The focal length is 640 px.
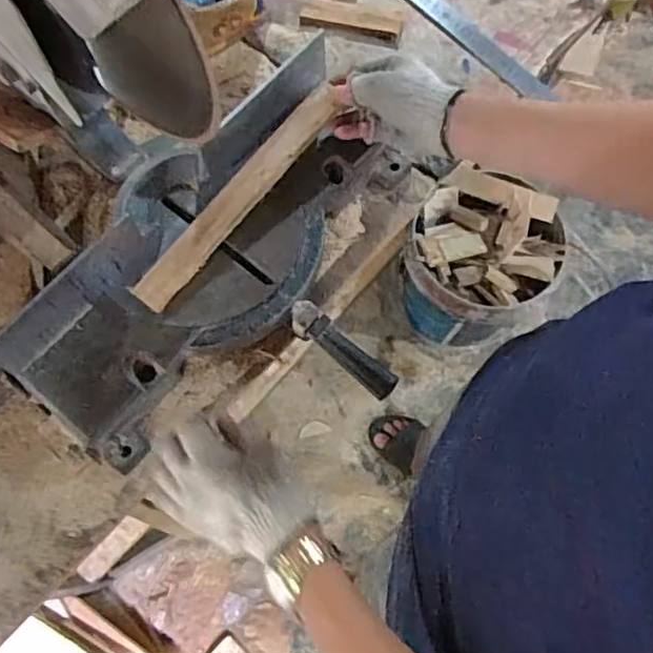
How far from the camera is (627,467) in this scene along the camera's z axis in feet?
0.988

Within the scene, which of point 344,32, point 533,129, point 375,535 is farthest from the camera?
point 375,535

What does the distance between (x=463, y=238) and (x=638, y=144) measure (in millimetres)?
686

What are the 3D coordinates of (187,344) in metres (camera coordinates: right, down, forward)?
(-0.131, 0.017, 0.600)

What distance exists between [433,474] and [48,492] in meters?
0.364

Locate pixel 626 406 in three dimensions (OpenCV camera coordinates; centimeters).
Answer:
(14.7, 3.9, 31.4)

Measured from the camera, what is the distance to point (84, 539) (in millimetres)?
588

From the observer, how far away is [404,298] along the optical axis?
54.95 inches

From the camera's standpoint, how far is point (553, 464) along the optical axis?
0.350 meters

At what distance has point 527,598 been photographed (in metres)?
0.357

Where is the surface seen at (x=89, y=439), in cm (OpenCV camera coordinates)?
(-21.3, 10.1, 57.1)

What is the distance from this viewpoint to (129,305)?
1.964ft

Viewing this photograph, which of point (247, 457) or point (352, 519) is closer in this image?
point (247, 457)

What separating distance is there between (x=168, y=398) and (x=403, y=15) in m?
0.526

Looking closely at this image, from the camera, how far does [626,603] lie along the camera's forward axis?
28.6 centimetres

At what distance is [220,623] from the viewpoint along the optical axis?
1213 millimetres

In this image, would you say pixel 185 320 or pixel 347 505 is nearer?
pixel 185 320

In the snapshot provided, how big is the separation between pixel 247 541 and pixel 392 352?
93.5 cm

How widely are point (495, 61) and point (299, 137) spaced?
11.44 inches

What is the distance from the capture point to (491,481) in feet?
1.308

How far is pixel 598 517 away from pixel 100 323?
451mm

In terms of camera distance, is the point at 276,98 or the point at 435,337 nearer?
the point at 276,98

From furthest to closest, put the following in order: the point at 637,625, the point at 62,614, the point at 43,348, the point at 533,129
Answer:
1. the point at 62,614
2. the point at 43,348
3. the point at 533,129
4. the point at 637,625
